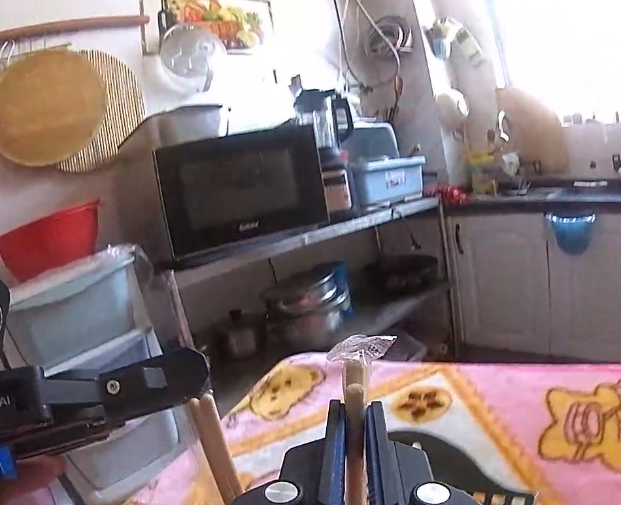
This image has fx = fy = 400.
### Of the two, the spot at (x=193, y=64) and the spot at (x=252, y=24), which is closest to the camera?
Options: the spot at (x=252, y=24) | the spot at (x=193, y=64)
the spot at (x=193, y=64)

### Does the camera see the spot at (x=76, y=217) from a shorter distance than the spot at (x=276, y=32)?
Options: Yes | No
Yes

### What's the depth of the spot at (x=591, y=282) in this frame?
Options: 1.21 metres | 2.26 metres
1.21 metres

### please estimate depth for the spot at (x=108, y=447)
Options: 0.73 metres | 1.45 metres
0.73 metres

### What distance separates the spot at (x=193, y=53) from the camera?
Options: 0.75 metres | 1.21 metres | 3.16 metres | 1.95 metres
1.21 metres

